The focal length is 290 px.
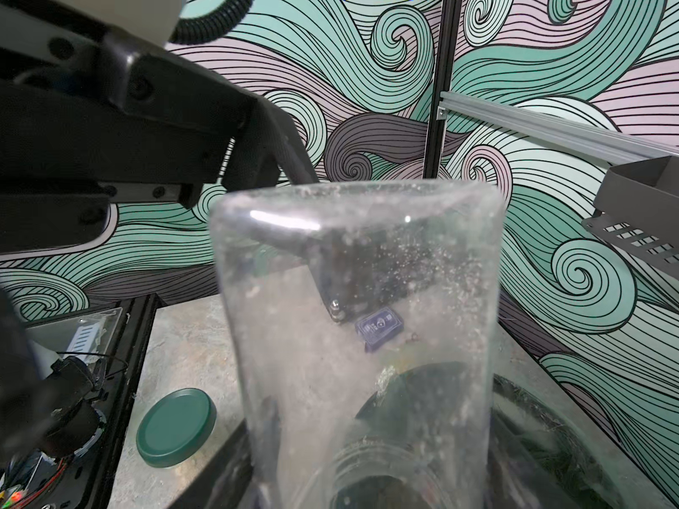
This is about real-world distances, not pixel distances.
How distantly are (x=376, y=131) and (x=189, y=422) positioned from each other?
24.86 inches

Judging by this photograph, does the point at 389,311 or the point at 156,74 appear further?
the point at 156,74

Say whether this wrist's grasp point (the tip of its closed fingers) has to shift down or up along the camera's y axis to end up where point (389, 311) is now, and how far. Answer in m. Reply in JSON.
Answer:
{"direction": "up", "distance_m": 0.037}

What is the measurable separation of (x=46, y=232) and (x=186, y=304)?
657mm

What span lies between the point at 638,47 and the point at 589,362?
1.438ft

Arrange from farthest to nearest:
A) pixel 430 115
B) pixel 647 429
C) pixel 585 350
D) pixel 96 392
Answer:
1. pixel 430 115
2. pixel 96 392
3. pixel 585 350
4. pixel 647 429

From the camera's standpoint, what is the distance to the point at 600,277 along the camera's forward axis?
0.417 m

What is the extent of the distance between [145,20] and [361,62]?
59.8cm

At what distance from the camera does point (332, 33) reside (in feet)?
1.847

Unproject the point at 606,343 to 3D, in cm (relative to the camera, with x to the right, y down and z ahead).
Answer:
(43.1, 13.4, 42.1)

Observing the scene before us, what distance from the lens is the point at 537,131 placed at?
436mm

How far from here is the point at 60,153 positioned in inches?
3.85

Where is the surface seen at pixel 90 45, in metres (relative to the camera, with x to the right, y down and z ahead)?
(-0.075, -0.059, 0.093)

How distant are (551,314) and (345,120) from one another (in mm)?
572

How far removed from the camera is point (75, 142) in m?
0.099

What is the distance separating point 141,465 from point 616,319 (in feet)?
2.405

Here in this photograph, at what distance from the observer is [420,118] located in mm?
700

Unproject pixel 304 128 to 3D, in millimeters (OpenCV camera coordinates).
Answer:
(-75, -261, 641)

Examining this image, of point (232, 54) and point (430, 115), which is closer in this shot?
point (232, 54)

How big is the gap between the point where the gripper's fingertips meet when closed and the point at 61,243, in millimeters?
118

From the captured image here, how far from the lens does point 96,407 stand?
508 millimetres

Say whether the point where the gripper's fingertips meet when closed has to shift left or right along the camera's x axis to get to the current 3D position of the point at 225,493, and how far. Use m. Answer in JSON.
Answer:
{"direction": "left", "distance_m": 0.035}

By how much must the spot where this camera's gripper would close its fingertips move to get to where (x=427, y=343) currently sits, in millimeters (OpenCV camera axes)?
(13, -29, -25)

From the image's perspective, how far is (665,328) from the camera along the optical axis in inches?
13.69

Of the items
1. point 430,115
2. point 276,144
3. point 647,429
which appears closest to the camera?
point 276,144

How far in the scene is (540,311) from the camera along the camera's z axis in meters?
0.525

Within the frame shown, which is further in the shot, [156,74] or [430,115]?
[430,115]
